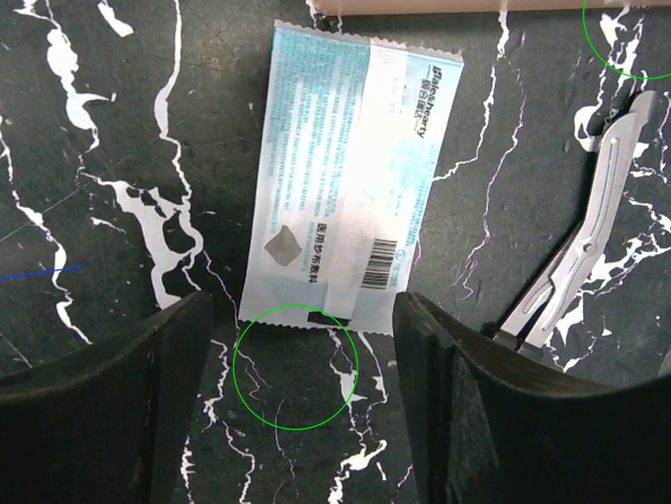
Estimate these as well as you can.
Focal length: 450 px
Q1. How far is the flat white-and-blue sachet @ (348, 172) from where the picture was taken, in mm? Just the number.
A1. 148

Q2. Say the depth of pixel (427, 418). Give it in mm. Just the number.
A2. 105

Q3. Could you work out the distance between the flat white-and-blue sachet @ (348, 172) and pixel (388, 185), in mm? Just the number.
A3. 15

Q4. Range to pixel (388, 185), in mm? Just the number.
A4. 151

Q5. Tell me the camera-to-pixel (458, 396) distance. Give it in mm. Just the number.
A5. 83

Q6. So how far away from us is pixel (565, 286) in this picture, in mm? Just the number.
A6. 172

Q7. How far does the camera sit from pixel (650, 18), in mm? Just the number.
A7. 144

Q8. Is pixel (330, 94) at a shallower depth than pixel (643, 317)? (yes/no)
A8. Yes.

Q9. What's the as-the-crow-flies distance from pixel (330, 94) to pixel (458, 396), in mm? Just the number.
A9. 98

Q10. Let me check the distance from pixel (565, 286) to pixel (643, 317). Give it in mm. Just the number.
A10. 43

